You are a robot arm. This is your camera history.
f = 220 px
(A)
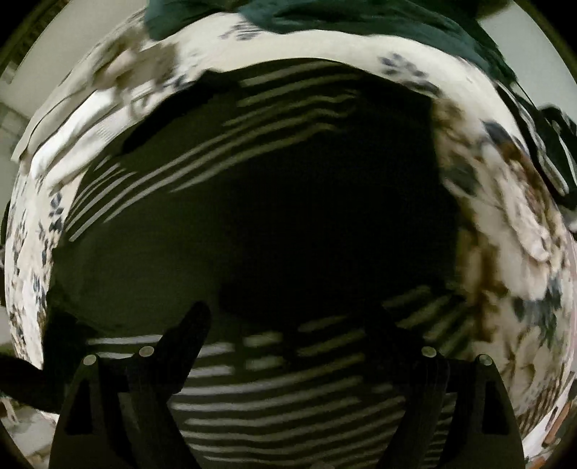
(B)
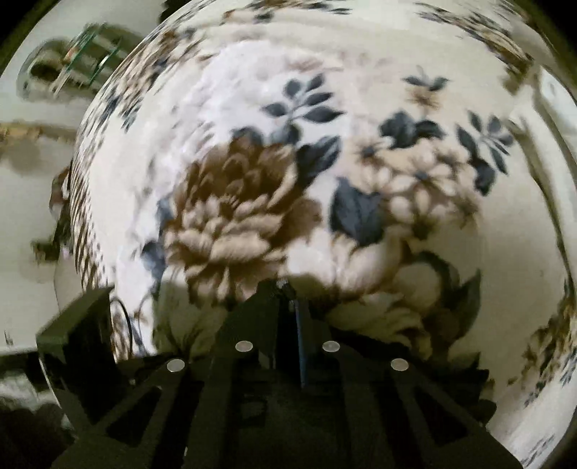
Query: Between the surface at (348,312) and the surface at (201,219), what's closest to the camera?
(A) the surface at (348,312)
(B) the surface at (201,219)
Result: (A)
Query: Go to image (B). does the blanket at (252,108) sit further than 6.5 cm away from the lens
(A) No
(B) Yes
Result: (B)
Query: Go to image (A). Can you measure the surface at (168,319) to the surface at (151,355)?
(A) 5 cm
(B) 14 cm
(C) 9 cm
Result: (A)
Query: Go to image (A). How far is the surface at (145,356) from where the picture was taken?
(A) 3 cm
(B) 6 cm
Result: (B)
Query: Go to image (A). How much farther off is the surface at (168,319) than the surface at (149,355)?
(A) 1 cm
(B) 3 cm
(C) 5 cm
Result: (C)
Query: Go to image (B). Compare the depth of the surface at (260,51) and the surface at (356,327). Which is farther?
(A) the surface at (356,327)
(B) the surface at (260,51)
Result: (B)
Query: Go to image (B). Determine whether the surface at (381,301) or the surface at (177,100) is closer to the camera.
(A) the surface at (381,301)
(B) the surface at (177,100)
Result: (A)
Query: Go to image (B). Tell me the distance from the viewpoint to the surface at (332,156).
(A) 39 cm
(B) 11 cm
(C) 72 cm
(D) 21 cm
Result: (B)
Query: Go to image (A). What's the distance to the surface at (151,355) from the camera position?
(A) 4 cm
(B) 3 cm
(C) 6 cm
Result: (C)
